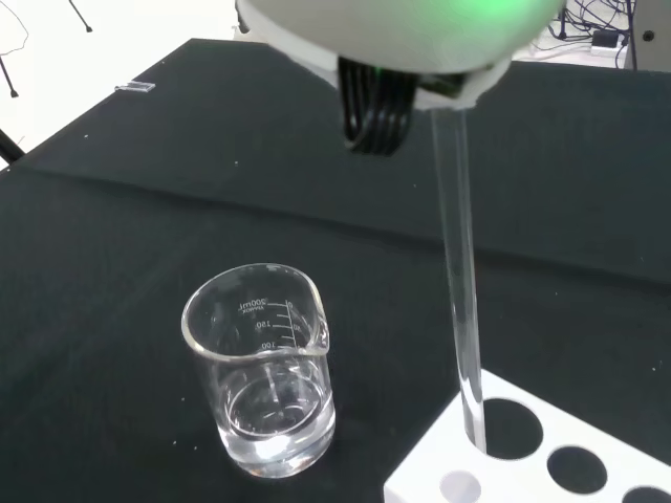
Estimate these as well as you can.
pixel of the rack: (545, 450)
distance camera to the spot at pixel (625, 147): 22 inches
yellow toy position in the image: can't see any yellow toy
